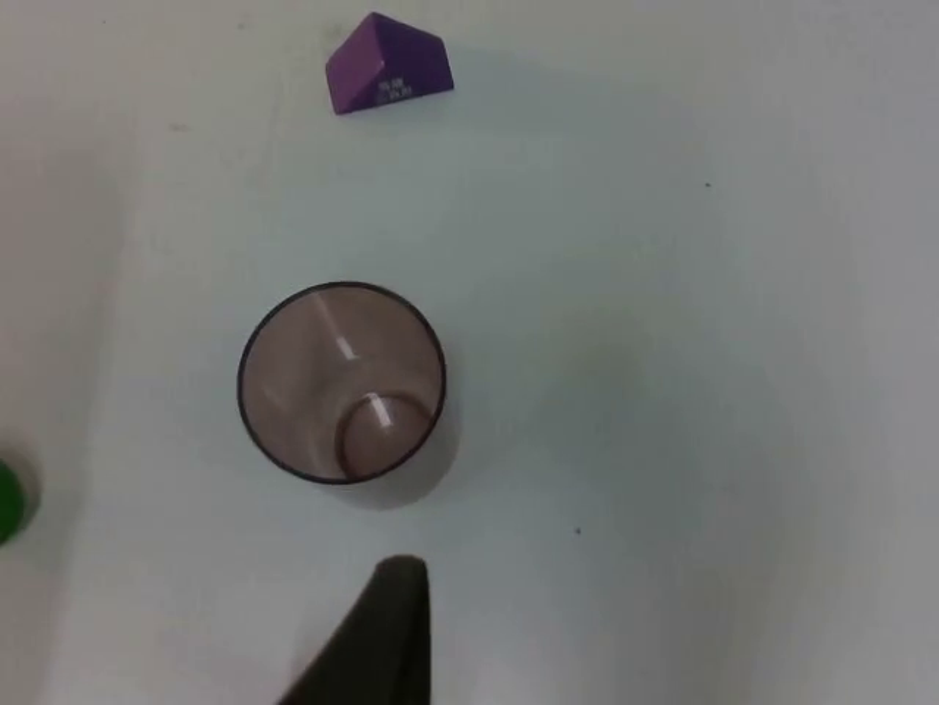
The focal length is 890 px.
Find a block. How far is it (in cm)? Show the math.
Location: (389, 62)
Edge pixels: (325, 71), (443, 45)
Size in the image = sqrt((443 - 325)^2 + (71 - 45)^2) = 121 px
Actual size ≈ 5.9 cm
Depth = focal length * actual size / size in the image = 890 * 5.9 / 121 = 43.4 cm
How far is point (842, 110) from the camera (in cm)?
42.6
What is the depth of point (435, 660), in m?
0.36
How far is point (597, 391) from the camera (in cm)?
39.1
